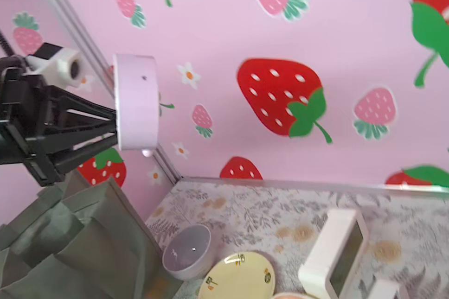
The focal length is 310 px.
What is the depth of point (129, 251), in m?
0.546
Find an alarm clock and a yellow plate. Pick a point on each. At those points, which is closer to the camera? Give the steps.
Alarm clock: at (328, 271), depth: about 43.4 cm
Yellow plate: at (238, 283), depth: about 58.3 cm
Comparison: 43.4 < 58.3
Closer: alarm clock
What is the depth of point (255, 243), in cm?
64.3
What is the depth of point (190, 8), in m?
0.594
